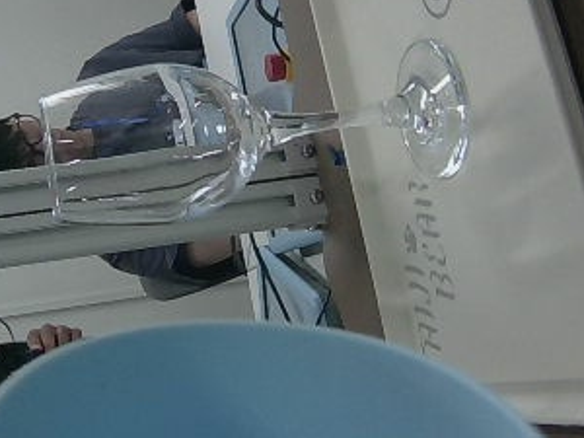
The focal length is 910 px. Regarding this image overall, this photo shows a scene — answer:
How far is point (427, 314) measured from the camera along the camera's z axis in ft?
1.536

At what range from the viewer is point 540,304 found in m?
0.398

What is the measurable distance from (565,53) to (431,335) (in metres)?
0.147

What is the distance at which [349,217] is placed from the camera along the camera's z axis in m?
0.561

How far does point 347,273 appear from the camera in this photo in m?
0.551

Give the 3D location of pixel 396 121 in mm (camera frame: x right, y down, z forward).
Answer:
(59, -56, 531)

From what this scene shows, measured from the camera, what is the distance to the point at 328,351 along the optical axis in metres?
0.174

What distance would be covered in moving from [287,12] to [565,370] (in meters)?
0.418

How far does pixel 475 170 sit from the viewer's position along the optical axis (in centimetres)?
45.8

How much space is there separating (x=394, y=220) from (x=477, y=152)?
0.073 meters

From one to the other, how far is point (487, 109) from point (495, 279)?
0.282ft

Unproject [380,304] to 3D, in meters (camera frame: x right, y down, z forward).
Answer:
(0.047, 0.046, 0.508)

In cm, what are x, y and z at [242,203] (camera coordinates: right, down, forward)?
(-3.3, -1.0, 60.5)

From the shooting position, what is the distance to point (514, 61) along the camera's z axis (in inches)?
17.54

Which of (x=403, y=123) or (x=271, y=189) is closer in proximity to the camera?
(x=403, y=123)

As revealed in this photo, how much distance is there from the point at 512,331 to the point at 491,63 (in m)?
0.135

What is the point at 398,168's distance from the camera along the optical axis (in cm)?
52.1

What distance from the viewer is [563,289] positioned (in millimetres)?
388

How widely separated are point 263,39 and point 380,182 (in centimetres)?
43.3
